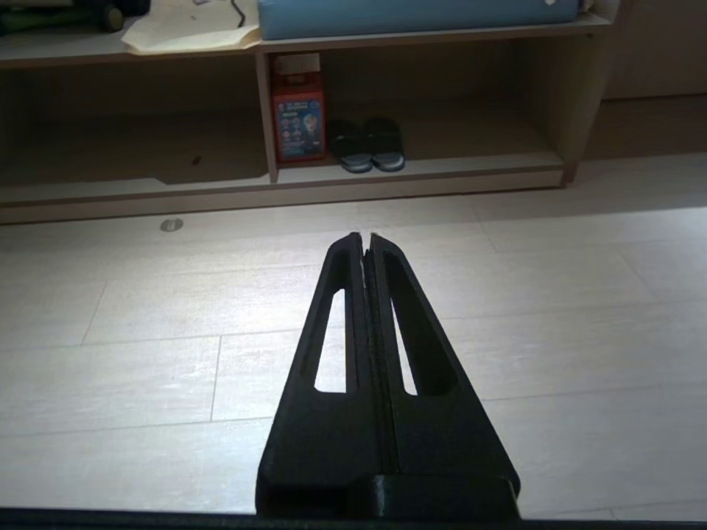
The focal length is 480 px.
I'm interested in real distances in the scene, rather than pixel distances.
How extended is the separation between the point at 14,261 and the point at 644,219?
159.4cm

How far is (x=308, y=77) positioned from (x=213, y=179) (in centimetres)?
37.9

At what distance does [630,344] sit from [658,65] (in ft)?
4.11

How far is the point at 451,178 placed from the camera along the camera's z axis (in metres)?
1.31

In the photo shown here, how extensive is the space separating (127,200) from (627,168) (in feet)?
4.67

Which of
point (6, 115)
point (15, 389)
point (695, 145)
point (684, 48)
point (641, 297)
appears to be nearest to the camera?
point (15, 389)

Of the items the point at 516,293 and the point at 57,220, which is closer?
the point at 516,293

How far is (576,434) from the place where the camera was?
821 millimetres

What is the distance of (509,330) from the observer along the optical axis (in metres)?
0.99

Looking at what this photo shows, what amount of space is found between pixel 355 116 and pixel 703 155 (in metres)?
1.06

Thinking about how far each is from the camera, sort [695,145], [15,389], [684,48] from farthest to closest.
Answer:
[684,48] > [695,145] > [15,389]

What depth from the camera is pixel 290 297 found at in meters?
1.05

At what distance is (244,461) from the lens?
2.520ft

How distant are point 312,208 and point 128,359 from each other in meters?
0.61

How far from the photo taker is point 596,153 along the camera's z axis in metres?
1.52

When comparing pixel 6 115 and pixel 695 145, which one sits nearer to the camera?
pixel 6 115

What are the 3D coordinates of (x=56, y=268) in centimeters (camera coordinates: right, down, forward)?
(-71.9, 0.7, 110.8)

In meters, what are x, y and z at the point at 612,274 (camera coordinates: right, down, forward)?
(0.584, 0.022, 1.118)

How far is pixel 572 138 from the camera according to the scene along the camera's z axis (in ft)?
4.24

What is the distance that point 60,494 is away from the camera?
0.72 m

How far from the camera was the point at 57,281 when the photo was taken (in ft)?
3.52

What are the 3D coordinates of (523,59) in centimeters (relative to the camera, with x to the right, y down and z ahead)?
(52.4, -63.7, 151.6)

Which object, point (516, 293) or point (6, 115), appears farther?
point (6, 115)
